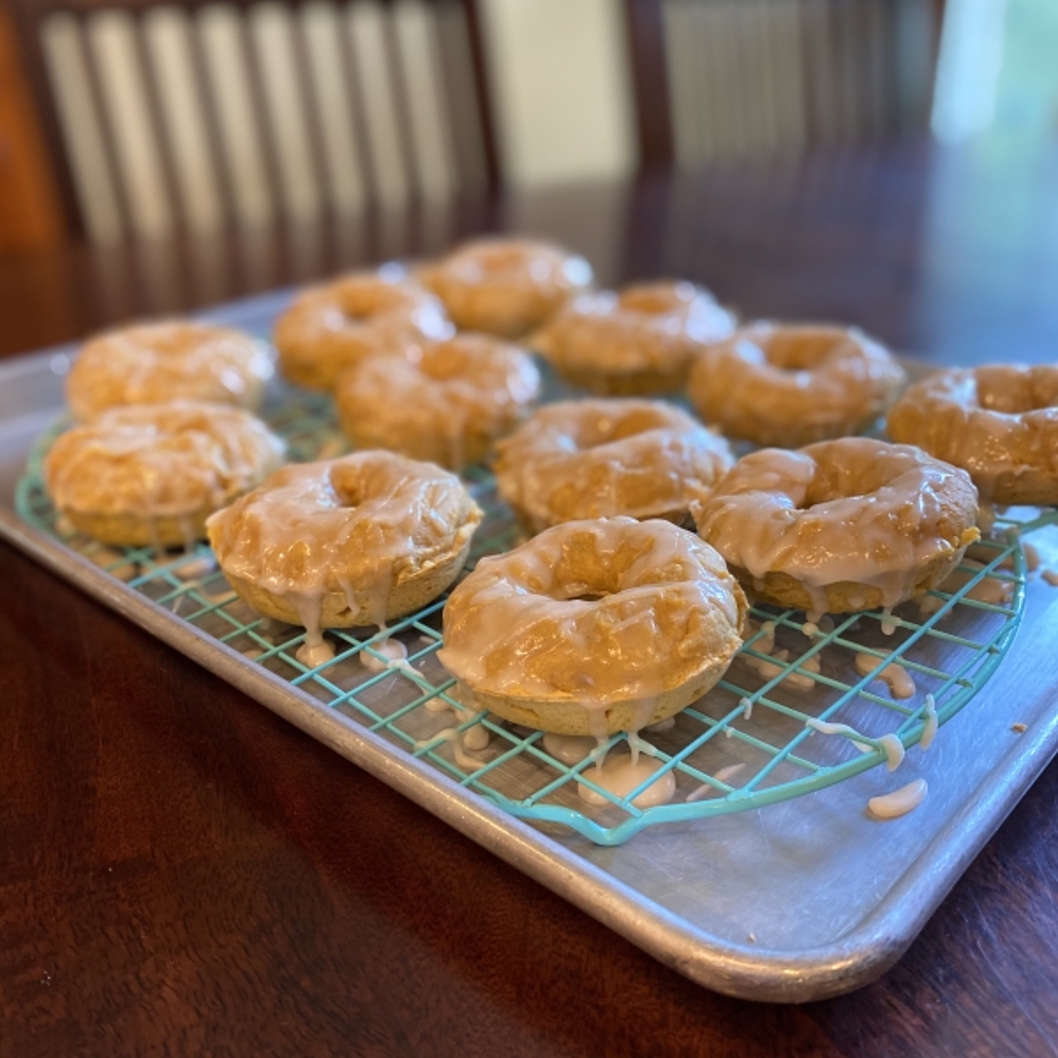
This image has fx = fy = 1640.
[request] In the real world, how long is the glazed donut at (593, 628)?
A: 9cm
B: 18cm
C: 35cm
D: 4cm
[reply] A
